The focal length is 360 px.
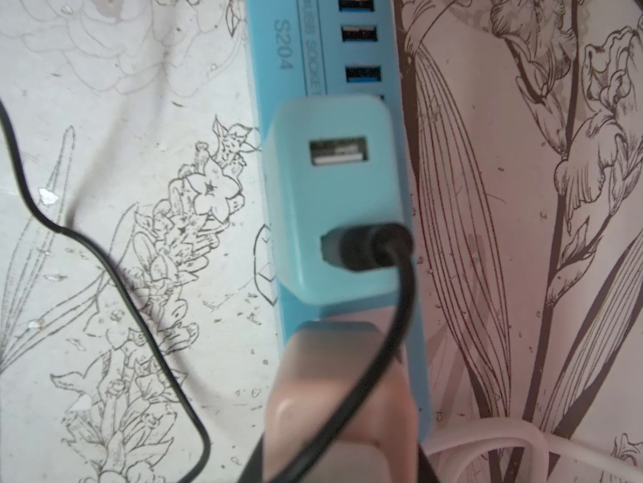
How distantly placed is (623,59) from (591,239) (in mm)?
88

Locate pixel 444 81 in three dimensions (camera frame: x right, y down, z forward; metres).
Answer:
(0.055, -0.067, 0.160)

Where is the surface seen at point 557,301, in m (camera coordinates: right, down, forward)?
(0.115, 0.027, 0.172)

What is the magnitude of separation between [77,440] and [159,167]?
96mm

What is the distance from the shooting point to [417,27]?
0.514 feet

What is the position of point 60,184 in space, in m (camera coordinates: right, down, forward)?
(-0.091, -0.019, 0.132)

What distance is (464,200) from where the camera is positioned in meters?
0.162

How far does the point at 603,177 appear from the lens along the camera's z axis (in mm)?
177

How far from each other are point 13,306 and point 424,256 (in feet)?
0.506

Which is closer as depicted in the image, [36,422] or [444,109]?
[36,422]

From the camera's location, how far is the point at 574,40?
17.3cm

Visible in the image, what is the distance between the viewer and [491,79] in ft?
0.538

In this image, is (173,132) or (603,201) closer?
(173,132)

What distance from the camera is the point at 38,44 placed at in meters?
0.130

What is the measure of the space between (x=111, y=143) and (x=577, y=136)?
0.206 m

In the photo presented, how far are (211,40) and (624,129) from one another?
202 mm

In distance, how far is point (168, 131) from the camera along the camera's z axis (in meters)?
0.138

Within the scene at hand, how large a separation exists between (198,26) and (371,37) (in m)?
0.070

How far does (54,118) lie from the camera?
0.131 meters

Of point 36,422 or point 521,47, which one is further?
point 521,47

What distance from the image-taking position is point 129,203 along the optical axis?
0.136 m
